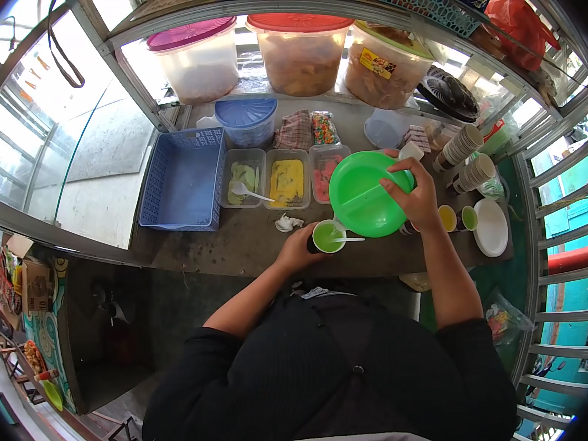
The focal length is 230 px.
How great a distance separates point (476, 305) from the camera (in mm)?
283

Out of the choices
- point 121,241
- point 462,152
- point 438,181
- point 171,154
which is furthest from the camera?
point 438,181

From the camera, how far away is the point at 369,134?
2.159 ft

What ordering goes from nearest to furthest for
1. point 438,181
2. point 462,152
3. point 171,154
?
point 462,152
point 171,154
point 438,181

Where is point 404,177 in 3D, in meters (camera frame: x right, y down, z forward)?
(0.182, -0.071, 0.337)

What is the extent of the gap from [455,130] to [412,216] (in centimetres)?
55.1

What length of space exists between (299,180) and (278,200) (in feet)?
0.27

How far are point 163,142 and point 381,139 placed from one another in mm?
684

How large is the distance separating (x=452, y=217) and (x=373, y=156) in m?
0.37

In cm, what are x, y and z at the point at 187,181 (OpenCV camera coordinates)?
(-32.2, -11.8, 62.4)

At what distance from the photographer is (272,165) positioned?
63.6cm

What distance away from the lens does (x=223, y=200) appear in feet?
1.96

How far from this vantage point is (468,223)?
0.54m

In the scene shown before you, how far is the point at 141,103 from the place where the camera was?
405mm

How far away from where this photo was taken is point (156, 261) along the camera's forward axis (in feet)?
1.81

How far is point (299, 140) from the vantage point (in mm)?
638

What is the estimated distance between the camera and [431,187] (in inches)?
12.21

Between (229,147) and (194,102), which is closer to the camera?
(194,102)

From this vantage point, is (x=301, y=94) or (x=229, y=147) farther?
(x=229, y=147)

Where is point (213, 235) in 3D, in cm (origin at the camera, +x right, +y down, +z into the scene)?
(-21.5, 4.1, 57.8)

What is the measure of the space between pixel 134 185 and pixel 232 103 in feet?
1.13

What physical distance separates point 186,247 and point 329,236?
1.256ft

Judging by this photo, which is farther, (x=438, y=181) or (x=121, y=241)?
(x=438, y=181)
